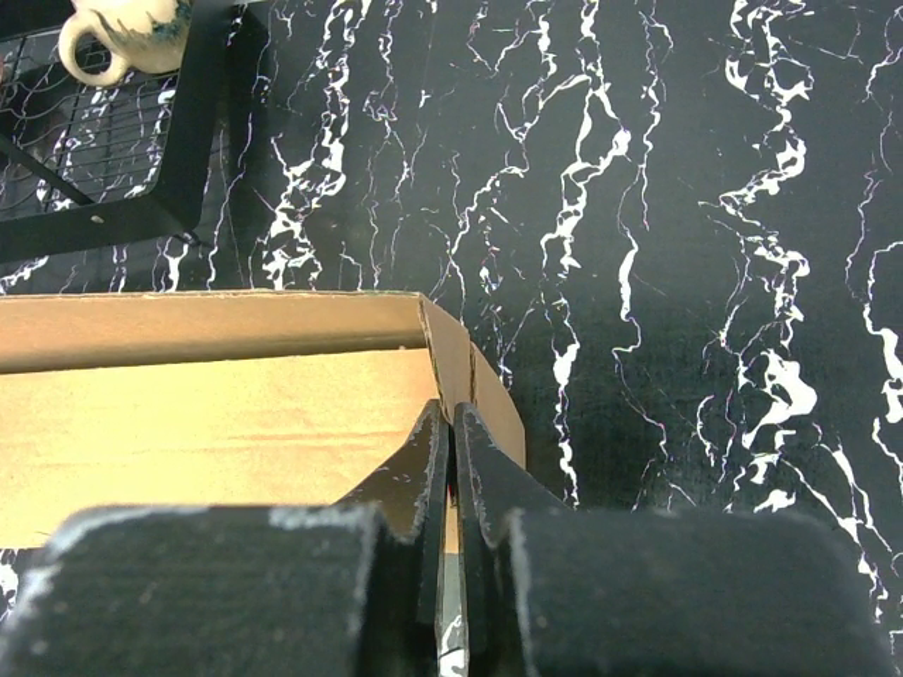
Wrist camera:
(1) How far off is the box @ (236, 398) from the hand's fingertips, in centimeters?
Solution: 8.1
